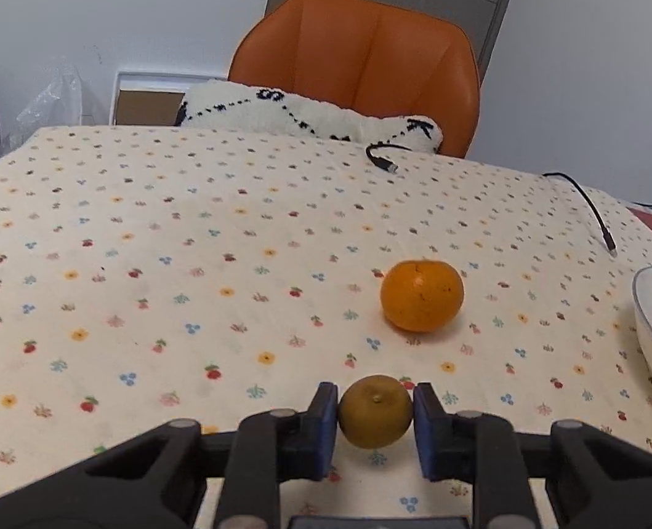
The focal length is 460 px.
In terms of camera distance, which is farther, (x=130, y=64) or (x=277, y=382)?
(x=130, y=64)

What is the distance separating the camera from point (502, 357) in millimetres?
234

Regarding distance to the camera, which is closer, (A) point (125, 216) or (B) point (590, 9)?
(A) point (125, 216)

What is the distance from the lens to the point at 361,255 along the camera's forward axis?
0.293 metres

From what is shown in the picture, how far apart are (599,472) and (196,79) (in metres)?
1.673

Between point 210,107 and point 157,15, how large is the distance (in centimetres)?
90.9

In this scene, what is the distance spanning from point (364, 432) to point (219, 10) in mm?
1595

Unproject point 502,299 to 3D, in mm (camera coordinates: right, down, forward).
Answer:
(113, 22, 279)

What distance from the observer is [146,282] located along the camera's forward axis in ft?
0.756

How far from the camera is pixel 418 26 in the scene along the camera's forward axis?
811mm

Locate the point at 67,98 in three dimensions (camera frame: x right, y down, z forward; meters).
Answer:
(-0.827, -0.525, 1.210)

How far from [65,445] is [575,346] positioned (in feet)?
0.920

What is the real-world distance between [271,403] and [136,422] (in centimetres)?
5.7

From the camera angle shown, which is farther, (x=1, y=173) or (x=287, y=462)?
(x=1, y=173)

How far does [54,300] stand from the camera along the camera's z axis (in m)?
0.204

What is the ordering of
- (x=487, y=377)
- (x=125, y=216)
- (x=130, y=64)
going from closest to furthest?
1. (x=487, y=377)
2. (x=125, y=216)
3. (x=130, y=64)

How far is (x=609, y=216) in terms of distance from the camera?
487 millimetres

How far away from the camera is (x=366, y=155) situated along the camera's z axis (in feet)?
1.470

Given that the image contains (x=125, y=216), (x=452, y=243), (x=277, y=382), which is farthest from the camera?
(x=452, y=243)

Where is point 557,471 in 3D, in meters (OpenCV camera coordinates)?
(0.049, 0.045, 0.083)

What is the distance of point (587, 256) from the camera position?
1.208ft

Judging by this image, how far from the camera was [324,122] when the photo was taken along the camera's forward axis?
0.785 meters

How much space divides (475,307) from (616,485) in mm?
212
